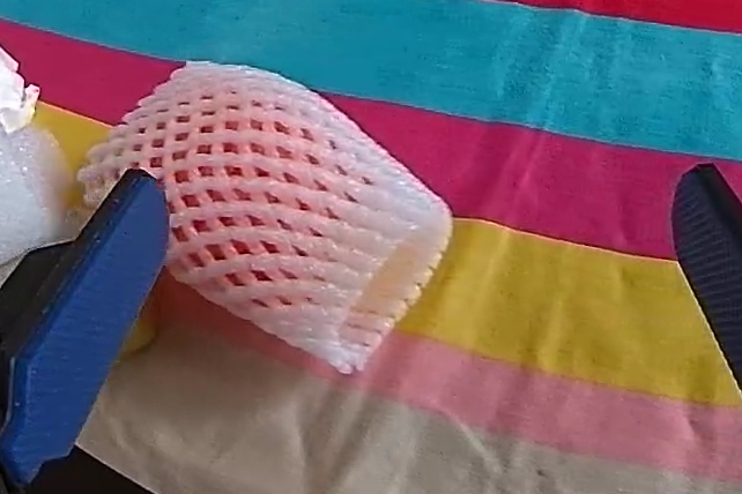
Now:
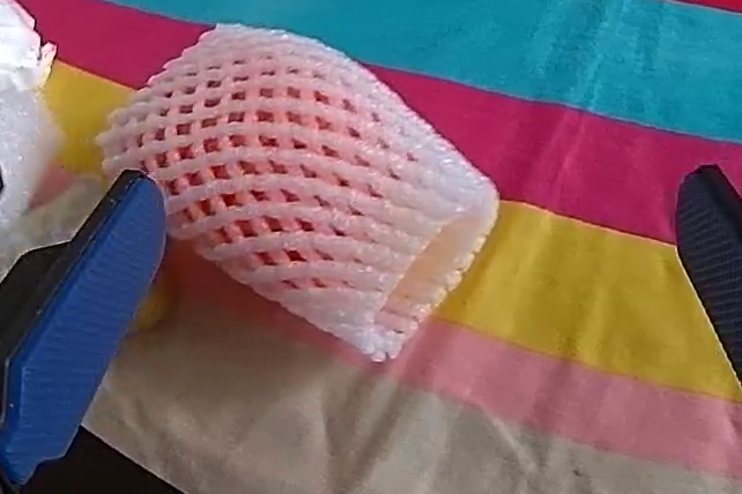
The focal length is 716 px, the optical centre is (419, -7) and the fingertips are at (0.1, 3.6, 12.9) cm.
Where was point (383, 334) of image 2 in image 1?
[348, 347]
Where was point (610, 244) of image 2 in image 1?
[568, 256]
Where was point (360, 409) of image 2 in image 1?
[333, 419]
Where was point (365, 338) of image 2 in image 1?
[332, 352]
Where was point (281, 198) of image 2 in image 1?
[247, 223]
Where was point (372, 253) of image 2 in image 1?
[333, 271]
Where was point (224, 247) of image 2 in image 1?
[197, 271]
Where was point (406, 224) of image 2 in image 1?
[364, 244]
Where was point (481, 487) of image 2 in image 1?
[450, 490]
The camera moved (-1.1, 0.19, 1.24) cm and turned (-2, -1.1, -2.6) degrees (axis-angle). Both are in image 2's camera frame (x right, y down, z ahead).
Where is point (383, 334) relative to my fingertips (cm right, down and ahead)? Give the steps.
Same point in image 1: (348, 347)
Lens distortion: too large to triangulate
Depth ≈ 17.3 cm
Right of the camera ≈ -1.0 cm
Down from the camera ≈ 9.0 cm
Offset = (right, down, depth) - fingertips = (-1.0, 9.0, 17.3) - (0.1, 3.6, 12.9) = (-1.1, 5.4, 4.4) cm
If I closed now, would that point be between the fingertips? no
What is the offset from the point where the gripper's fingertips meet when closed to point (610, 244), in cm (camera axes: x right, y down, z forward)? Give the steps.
Same point in image 1: (568, 256)
Lens distortion: too large to triangulate
Depth ≈ 20.9 cm
Right of the camera ≈ 6.0 cm
Down from the camera ≈ 7.9 cm
Offset = (right, down, depth) - fingertips = (6.0, 7.9, 20.9) - (0.1, 3.6, 12.9) = (5.9, 4.3, 8.0) cm
If I closed now, would that point be between the fingertips? no
